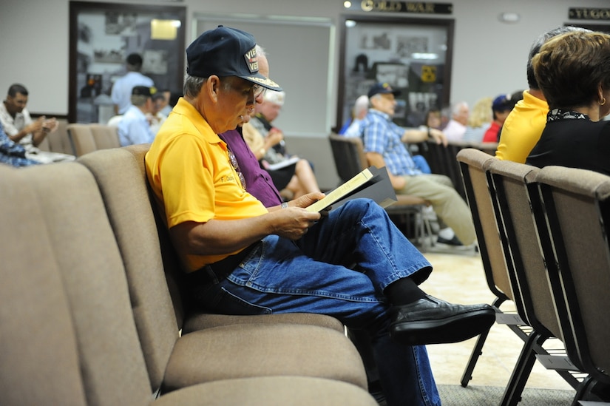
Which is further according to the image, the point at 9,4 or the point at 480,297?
the point at 9,4

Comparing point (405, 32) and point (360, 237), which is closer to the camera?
point (360, 237)

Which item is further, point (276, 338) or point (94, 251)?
point (276, 338)

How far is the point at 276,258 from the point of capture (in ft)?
6.44

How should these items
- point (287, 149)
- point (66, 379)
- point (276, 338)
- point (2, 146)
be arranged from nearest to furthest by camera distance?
point (66, 379) → point (276, 338) → point (2, 146) → point (287, 149)

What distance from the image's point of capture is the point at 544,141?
2.01 metres

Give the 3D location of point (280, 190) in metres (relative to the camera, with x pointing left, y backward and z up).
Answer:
(0.19, -5.55, 0.10)

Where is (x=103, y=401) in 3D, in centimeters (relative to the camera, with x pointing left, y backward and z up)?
(32, -112, -32)

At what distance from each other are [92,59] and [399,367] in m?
8.14

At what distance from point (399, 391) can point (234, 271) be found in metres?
0.55

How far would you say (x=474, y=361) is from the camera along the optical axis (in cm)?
260

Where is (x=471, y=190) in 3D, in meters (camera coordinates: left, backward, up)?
(-0.56, -2.35, 0.04)

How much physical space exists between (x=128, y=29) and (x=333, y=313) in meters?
7.95

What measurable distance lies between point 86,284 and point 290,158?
5053mm

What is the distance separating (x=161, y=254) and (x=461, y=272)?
11.5 feet

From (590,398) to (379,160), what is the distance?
3.87 metres

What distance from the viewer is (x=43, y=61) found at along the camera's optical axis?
29.6ft

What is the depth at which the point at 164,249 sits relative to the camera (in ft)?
5.91

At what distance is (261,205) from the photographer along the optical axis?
2.06 metres

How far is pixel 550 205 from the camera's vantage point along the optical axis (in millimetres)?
1544

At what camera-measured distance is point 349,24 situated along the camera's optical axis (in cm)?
910

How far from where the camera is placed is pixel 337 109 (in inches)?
359

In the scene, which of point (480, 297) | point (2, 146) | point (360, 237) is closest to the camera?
point (360, 237)
